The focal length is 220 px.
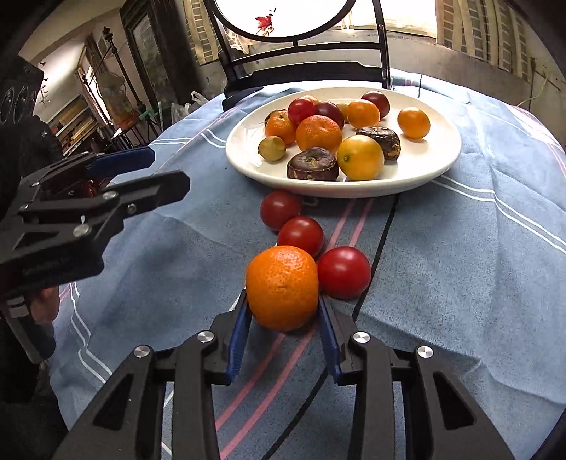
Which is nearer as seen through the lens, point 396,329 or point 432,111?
point 396,329

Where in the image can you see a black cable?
[379, 248]

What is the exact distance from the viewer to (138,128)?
2058mm

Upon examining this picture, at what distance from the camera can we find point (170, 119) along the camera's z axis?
4.456ft

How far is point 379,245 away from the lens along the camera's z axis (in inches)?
5.37

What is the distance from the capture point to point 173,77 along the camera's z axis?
1036mm

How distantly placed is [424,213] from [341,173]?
0.248ft

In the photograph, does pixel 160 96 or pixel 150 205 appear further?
pixel 160 96

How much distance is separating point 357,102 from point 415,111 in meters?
0.066

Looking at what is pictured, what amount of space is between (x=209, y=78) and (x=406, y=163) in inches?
65.35

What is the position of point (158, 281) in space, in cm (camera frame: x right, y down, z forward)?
(-10.8, 3.5, 16.3)

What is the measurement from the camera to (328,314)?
0.311ft

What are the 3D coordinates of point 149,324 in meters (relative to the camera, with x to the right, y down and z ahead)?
(-0.107, 0.066, 0.139)

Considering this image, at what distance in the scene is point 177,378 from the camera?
53 millimetres

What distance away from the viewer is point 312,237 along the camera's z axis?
0.425ft

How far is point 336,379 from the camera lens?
6.6cm

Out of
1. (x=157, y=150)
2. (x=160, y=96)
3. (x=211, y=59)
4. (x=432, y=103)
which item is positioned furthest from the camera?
(x=160, y=96)

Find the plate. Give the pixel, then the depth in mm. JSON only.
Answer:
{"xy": [442, 166], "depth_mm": 119}

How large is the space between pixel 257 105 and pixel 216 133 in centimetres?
10.2
